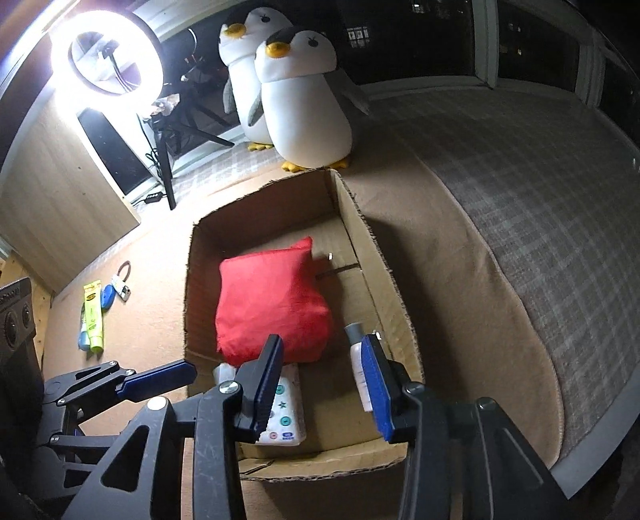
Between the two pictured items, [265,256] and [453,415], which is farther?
[265,256]

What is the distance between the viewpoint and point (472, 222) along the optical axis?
9.38 inches

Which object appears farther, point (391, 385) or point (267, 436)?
point (267, 436)

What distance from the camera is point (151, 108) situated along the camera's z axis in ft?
0.897

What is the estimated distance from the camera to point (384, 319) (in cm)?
20.0

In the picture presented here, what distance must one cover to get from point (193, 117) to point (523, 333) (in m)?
0.692

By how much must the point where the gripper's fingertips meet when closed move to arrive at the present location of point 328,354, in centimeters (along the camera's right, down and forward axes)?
(0.5, 3.1, 8.2)

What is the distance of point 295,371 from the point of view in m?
0.187

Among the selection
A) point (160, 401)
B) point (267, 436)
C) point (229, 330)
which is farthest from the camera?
point (229, 330)

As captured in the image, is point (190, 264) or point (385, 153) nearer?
point (190, 264)

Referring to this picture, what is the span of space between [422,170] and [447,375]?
259mm

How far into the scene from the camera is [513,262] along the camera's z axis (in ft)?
0.690

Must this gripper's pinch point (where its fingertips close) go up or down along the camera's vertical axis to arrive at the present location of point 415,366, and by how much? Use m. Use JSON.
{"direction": "down", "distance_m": 0.020}

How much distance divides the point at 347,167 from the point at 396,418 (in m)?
0.331

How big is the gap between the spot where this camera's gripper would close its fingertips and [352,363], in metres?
0.079

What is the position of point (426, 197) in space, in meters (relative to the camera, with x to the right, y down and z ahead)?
(0.127, -0.098, 0.271)

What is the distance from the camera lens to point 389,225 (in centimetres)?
26.5

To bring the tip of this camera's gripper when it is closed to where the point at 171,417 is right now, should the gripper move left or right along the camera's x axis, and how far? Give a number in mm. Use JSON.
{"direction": "left", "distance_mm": 51}

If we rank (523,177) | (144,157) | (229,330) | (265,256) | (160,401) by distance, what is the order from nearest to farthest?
(160,401)
(229,330)
(265,256)
(523,177)
(144,157)

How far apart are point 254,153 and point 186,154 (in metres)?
0.218

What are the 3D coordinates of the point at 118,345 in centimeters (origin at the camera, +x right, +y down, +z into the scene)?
(-33.0, 11.0, 29.0)

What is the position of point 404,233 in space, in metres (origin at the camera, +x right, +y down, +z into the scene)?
(0.090, -0.048, 0.256)

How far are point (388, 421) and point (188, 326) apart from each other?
0.189 metres

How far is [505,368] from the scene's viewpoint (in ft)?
0.545

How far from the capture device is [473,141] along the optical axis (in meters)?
0.309

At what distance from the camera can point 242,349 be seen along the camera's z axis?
7.11 inches

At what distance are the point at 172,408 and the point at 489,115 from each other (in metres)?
0.617
